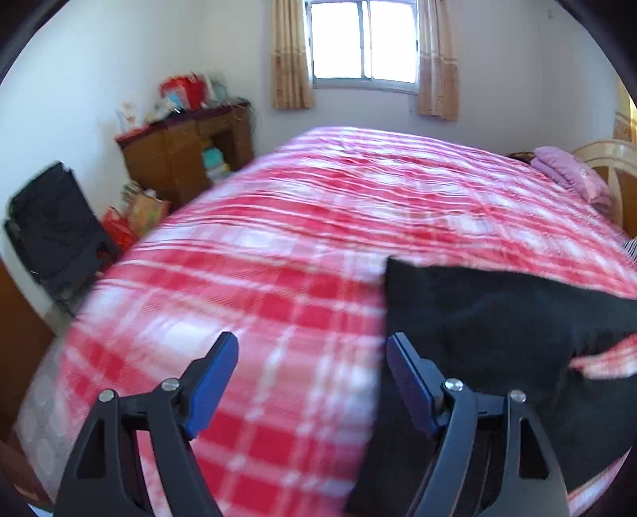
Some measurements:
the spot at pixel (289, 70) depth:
1571 mm
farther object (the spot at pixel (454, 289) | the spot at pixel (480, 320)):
The spot at pixel (454, 289)
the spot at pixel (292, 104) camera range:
1792 mm
